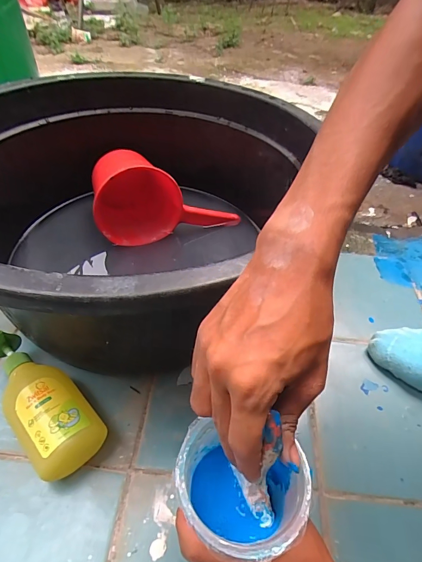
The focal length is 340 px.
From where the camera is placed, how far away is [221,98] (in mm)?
600

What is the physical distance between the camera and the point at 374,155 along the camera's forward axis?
216mm

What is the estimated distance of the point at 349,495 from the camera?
362mm

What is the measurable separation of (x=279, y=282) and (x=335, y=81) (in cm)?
174.5

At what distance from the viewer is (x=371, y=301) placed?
56.0 cm

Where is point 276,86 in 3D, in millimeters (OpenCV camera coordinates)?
(285, -849, 1493)

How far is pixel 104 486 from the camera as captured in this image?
35.7 centimetres

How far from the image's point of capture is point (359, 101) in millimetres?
224

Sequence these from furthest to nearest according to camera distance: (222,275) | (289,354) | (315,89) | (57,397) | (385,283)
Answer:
1. (315,89)
2. (385,283)
3. (57,397)
4. (222,275)
5. (289,354)

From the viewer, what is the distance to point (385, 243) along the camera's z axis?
0.666m

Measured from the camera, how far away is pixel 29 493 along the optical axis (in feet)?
1.136

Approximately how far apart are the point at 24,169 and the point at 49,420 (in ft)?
1.423

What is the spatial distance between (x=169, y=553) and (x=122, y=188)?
537mm

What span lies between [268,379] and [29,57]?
1.155m

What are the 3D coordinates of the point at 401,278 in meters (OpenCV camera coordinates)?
(0.331, -0.005, 0.596)

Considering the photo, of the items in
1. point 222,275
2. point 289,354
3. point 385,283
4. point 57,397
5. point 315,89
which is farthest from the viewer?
point 315,89

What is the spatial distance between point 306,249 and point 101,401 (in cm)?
32.8

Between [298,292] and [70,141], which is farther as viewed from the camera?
[70,141]

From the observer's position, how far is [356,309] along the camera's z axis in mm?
547

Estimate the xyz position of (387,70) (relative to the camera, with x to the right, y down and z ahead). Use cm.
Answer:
(11.5, -13.7, 22.3)

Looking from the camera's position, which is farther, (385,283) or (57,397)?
(385,283)

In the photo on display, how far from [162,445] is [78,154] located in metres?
0.525

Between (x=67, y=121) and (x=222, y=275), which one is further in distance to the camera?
(x=67, y=121)
